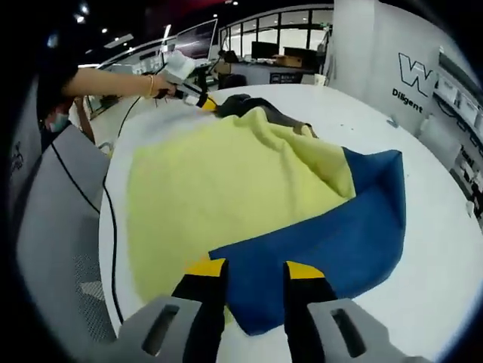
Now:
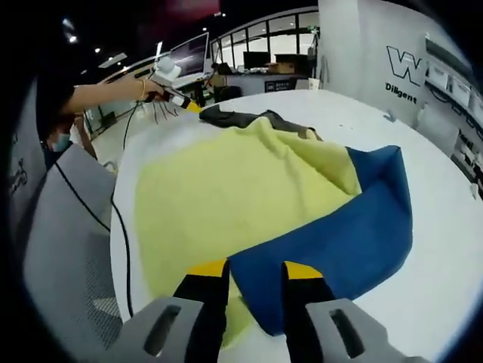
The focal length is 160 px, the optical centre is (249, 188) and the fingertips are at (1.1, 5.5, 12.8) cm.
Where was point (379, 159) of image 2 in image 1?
[378, 163]
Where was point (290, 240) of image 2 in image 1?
[280, 238]
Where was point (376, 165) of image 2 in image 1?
[374, 169]
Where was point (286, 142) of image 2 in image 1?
[281, 136]
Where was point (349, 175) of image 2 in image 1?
[344, 177]
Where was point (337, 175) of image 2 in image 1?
[331, 176]
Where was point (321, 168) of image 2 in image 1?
[314, 166]
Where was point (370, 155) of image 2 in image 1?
[368, 158]
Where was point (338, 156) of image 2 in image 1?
[333, 155]
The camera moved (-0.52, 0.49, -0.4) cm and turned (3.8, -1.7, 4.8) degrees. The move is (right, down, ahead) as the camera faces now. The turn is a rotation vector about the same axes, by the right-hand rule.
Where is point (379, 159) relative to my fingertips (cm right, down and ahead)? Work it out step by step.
Match in image 1: (378, 163)
Lens distortion: too large to triangulate
Depth by eye ≈ 17.0 cm
Right of the camera ≈ 18.7 cm
Down from the camera ≈ -4.1 cm
Offset = (right, down, depth) - fingertips = (18.7, -4.1, 17.0) - (1.1, 5.5, 12.8) = (17.6, -9.6, 4.2) cm
Would the fingertips close on that exact spot? no
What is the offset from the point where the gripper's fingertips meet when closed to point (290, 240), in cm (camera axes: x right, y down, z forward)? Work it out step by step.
Match in image 1: (280, 238)
Lens distortion: small
Corrected for the turn = (280, 238) rotated by (-3.8, 1.7, -4.8) degrees = (290, 247)
Parallax in y = 247 - 240 = 7 px, too small to triangulate
Depth by eye ≈ 16.1 cm
Right of the camera ≈ 4.3 cm
Down from the camera ≈ 5.6 cm
Offset = (right, down, depth) - fingertips = (4.3, 5.6, 16.1) - (1.1, 5.5, 12.8) = (3.2, 0.1, 3.3) cm
Would the fingertips close on that exact spot? no
